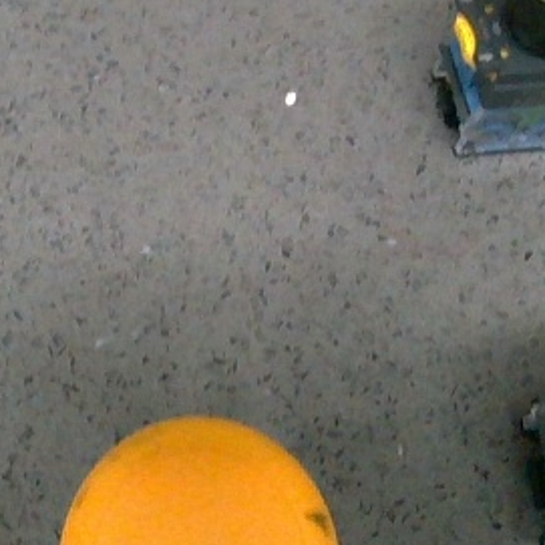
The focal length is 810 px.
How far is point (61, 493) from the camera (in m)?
0.180
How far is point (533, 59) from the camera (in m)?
0.191
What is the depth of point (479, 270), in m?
0.206
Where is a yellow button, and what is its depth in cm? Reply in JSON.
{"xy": [198, 537], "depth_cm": 10.4}
